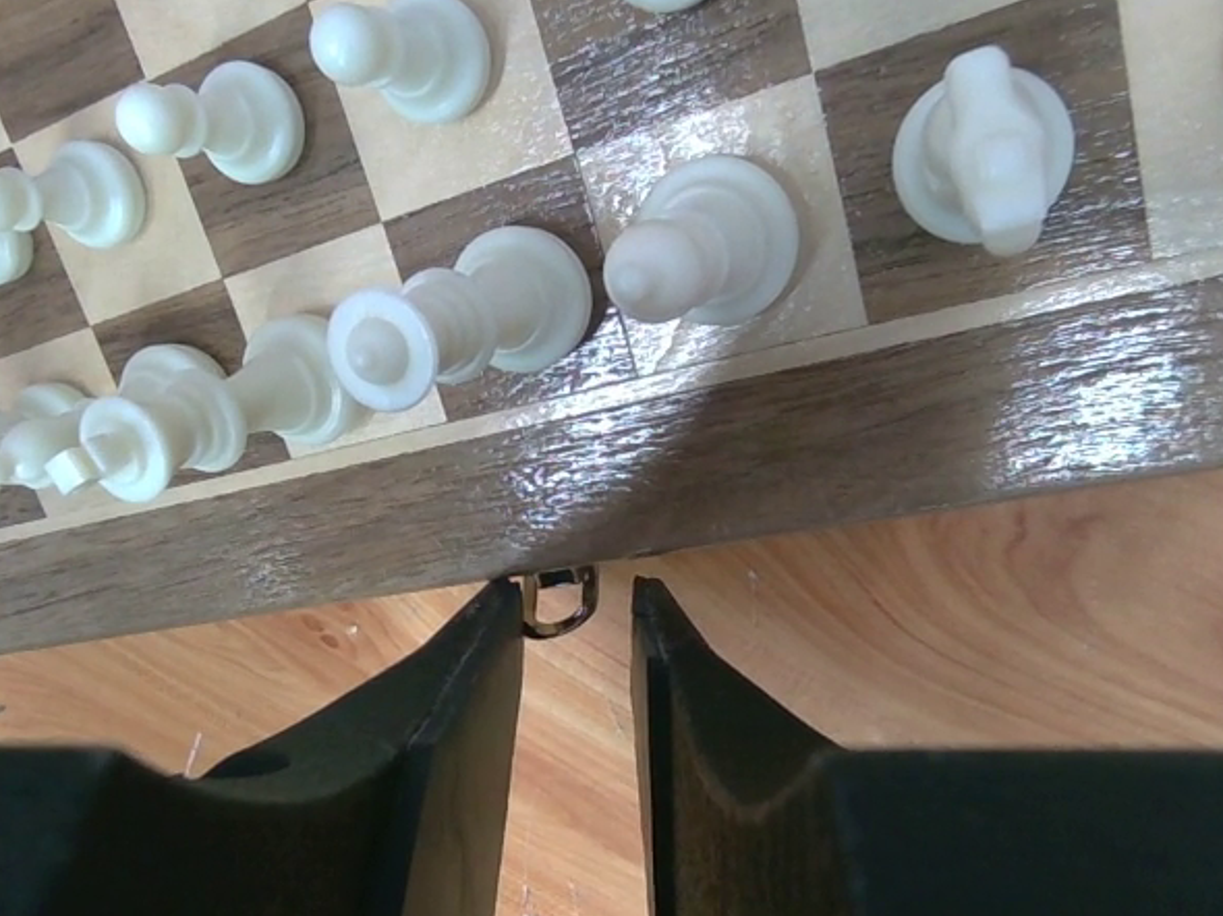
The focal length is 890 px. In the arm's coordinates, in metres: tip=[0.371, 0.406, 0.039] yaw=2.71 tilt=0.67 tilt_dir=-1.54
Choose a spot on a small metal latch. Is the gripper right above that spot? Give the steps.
Small metal latch: pixel (537, 581)
Where the gripper would land: (581, 594)
Error right in the picture ~ -0.005 m
Error up in the picture ~ 0.004 m
Picture right, in the arm's axes = (cos(yaw), sin(yaw)) = (cos(2.71), sin(2.71)) = (-0.908, 0.418)
Picture up, in the arm's axes = (-sin(yaw), cos(yaw)) = (-0.418, -0.908)
Move = error right * picture right + error up * picture up = -0.005 * (-0.908, 0.418) + 0.004 * (-0.418, -0.908) = (0.003, -0.006) m
Goal = tip + move = (0.371, 0.406) + (0.003, -0.006) = (0.374, 0.400) m
Length of the move = sqrt(0.003**2 + (-0.006)**2) = 0.007 m
Lined up (within 0.02 m)? 0.007 < 0.02, so yes
